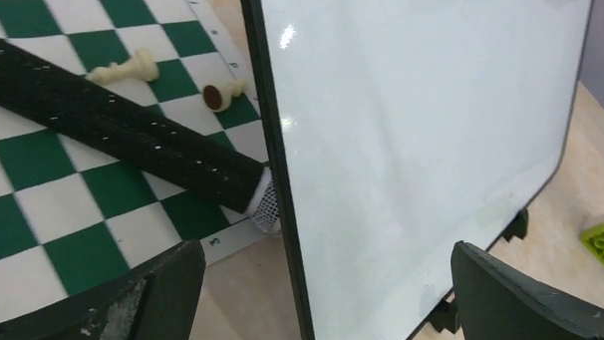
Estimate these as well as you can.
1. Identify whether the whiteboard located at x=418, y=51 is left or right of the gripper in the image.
right
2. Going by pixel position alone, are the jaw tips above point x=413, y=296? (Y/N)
Y
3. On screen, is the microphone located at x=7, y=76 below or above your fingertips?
above
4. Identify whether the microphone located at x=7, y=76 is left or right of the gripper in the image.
left
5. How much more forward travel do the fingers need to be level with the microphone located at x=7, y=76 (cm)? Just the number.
13.9
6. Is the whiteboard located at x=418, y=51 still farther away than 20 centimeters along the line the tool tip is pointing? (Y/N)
N
